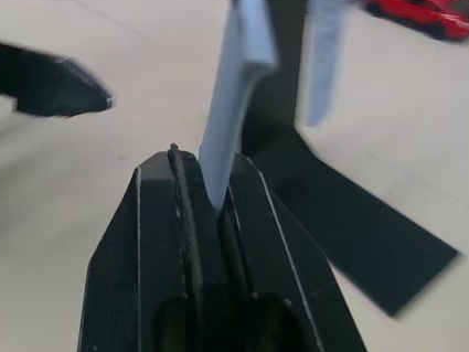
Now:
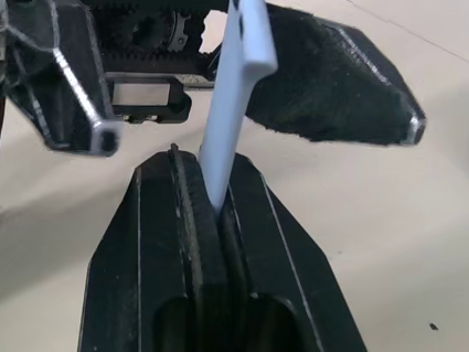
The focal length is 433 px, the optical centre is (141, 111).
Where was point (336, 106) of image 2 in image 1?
moved
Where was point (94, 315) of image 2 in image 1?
on the gripper
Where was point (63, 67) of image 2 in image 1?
moved
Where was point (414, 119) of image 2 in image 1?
moved
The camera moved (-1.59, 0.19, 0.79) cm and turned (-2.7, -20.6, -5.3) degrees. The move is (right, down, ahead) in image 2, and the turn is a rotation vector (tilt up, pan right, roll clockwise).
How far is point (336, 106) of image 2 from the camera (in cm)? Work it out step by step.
Match in image 1: it moved, so can't triangulate
Depth by eye ≈ 8.1 cm
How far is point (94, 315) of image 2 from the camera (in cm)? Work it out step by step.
Match in image 1: it moves with the camera, so can't triangulate
Depth by eye ≈ 5.8 cm
